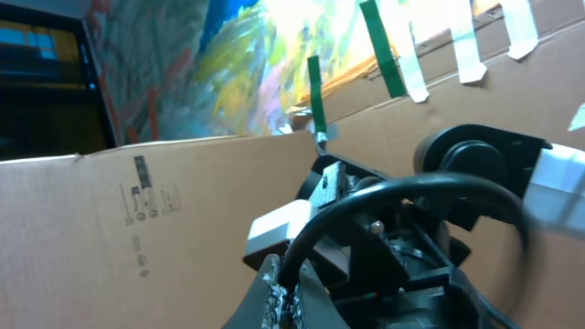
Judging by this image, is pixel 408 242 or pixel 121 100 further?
pixel 121 100

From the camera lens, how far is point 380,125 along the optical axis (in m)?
0.923

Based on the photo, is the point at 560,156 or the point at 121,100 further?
the point at 121,100

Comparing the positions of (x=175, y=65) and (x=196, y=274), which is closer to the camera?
(x=196, y=274)

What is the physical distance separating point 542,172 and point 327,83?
2.826 ft

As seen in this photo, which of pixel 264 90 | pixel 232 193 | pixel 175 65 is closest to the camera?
pixel 232 193

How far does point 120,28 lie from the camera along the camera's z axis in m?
1.699

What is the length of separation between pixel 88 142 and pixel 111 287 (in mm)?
1749

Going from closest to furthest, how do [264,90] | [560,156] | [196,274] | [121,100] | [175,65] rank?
[560,156]
[196,274]
[264,90]
[175,65]
[121,100]

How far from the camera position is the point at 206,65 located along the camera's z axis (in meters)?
1.322

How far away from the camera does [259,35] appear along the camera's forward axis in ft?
3.725

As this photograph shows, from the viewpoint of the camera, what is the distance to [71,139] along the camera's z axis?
1821mm

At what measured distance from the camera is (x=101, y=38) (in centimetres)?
184.6

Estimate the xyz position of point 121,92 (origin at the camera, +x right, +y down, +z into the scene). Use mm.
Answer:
(-1043, -436, 1783)

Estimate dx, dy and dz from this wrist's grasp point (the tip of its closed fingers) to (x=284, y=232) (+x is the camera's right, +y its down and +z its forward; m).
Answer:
(-0.003, -0.002, 0.045)

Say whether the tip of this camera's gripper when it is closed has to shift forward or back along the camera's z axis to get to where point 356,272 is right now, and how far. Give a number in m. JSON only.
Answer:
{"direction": "forward", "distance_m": 0.061}

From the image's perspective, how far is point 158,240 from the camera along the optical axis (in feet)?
1.864

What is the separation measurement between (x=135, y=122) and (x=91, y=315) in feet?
4.866

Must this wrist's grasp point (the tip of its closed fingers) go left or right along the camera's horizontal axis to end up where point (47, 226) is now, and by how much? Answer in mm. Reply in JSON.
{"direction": "left", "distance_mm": 378}

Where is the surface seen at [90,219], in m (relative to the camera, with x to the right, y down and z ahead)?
(-0.341, 0.092, 0.495)

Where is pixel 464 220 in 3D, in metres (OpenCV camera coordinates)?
(0.113, 0.037, 0.195)

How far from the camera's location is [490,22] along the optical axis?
71.9 centimetres

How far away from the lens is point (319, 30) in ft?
3.255

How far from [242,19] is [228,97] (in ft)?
1.024

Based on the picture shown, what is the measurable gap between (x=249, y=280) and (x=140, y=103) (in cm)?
138.6

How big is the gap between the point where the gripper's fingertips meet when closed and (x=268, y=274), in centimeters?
2.0

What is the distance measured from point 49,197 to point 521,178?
0.599 m
